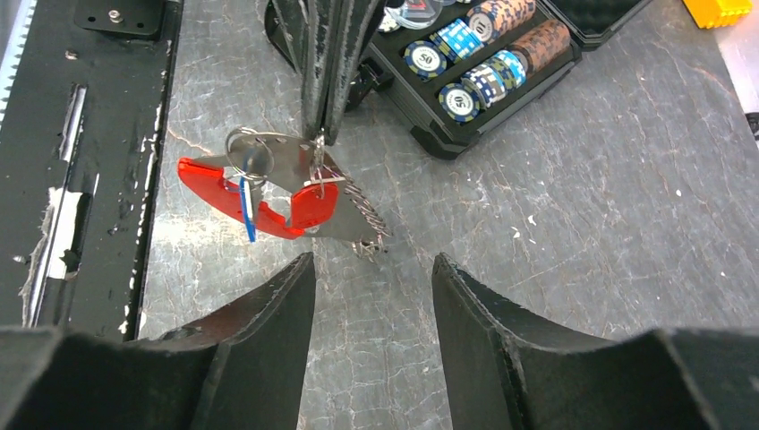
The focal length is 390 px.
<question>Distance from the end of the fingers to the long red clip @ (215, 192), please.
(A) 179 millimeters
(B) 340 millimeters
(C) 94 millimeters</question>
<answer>(C) 94 millimeters</answer>
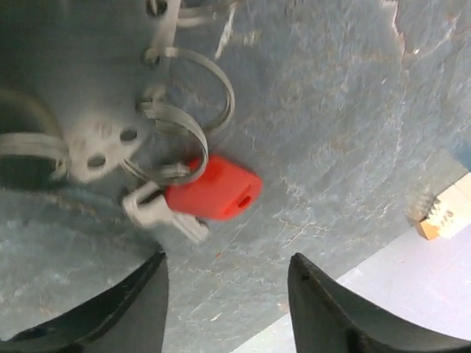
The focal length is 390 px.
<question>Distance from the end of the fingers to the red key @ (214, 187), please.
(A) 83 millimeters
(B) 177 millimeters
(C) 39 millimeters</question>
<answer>(C) 39 millimeters</answer>
